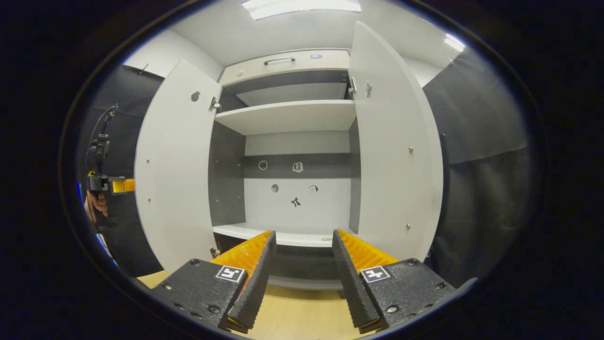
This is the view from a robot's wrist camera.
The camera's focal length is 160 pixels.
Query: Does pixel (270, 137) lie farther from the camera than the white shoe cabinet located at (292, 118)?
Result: yep
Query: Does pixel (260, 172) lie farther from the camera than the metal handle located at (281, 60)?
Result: yep
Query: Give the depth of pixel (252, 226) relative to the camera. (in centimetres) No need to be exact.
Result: about 61 centimetres
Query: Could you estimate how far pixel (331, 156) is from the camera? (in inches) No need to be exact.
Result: about 26 inches
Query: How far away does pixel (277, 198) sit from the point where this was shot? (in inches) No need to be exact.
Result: about 28 inches
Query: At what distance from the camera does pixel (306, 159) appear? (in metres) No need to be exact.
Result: about 0.69 metres
